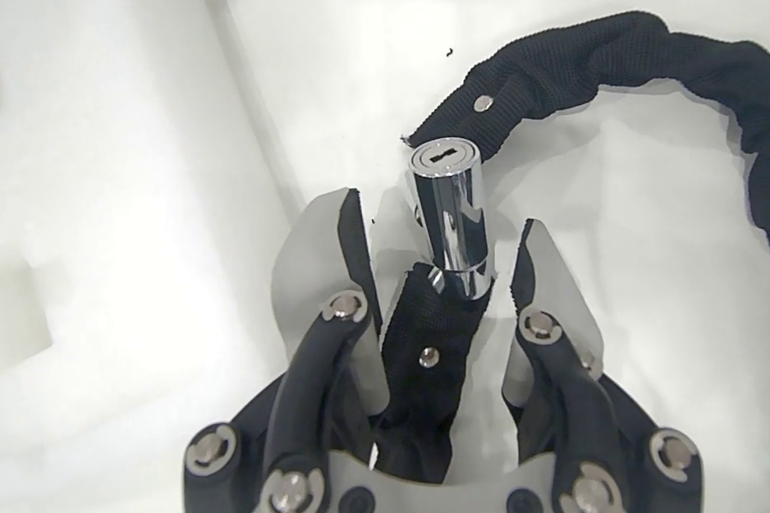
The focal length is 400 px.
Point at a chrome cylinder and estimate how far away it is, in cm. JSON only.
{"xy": [446, 194], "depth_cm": 10.0}
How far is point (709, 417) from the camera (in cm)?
12.7
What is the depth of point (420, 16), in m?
0.143
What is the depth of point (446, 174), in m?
0.097
